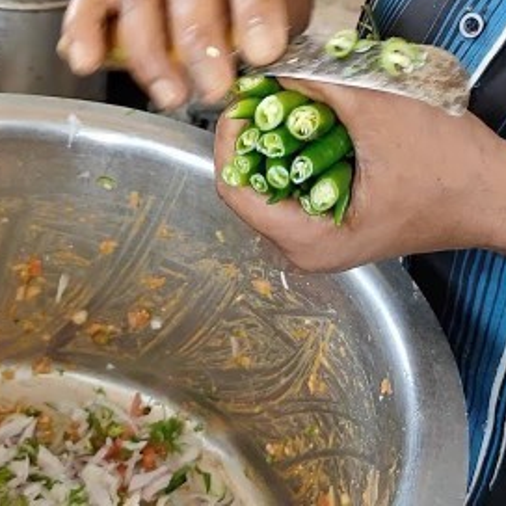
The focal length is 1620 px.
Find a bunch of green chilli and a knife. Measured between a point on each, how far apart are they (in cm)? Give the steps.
Bunch of green chilli: pixel (302, 134), depth: about 82.8 cm
Knife: pixel (365, 71), depth: about 82.6 cm
Offset across the image: about 4.6 cm
Depth offset = 82.8 - 82.6 = 0.2 cm
Total distance = sqrt(offset across the image^2 + depth offset^2) = sqrt(4.6^2 + 0.2^2) = 4.6 cm
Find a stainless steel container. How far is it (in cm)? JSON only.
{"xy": [8, 12], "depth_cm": 122.7}
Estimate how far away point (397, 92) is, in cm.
81.5
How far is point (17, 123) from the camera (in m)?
1.000
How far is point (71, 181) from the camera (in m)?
1.023
